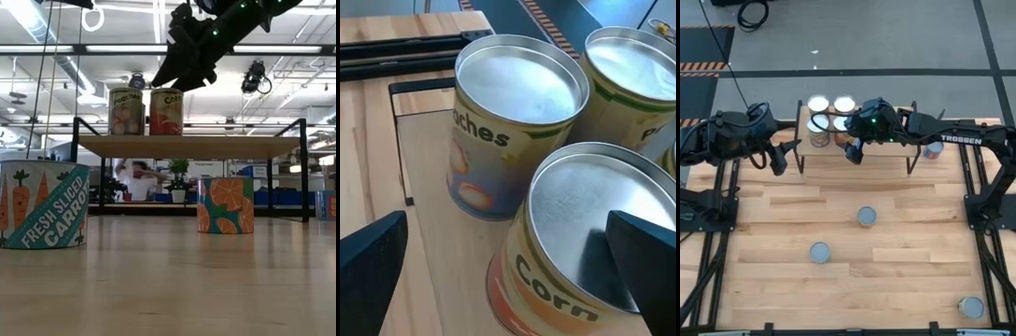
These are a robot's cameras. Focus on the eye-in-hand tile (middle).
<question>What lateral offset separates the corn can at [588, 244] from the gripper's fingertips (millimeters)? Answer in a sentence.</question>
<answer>The off-center distance of the corn can at [588, 244] from the gripper centerline is 24 mm to the right.</answer>
